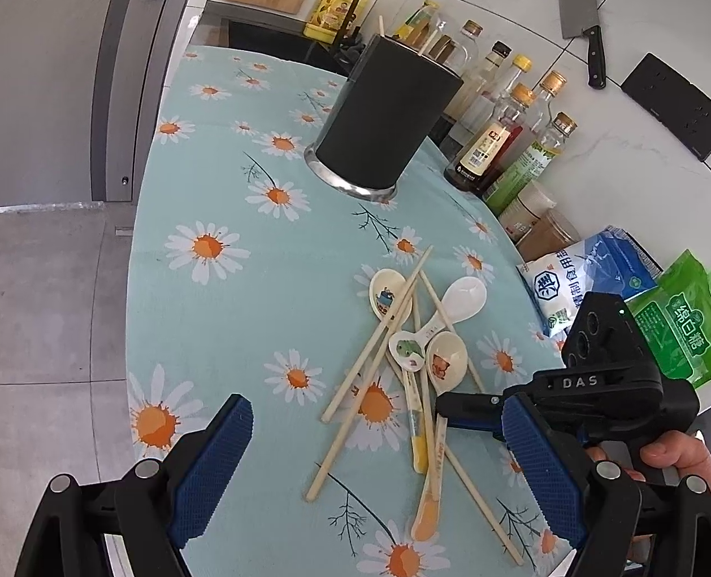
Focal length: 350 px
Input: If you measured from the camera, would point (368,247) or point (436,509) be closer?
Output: point (436,509)
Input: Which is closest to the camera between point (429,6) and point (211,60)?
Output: point (211,60)
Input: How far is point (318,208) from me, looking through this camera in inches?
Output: 12.8
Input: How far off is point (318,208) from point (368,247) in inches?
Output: 2.4
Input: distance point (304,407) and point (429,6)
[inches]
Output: 34.8
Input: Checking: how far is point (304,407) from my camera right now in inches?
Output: 7.7
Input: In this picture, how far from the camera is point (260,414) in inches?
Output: 7.2
